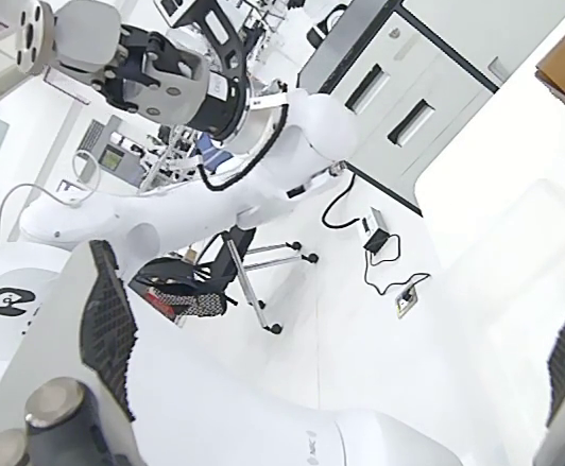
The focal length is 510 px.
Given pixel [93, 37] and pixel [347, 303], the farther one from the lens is pixel [347, 303].
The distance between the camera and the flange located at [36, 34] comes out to 16 inches.
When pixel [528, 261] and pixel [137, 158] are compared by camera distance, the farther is pixel [137, 158].
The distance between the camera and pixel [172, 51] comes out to 17 inches.
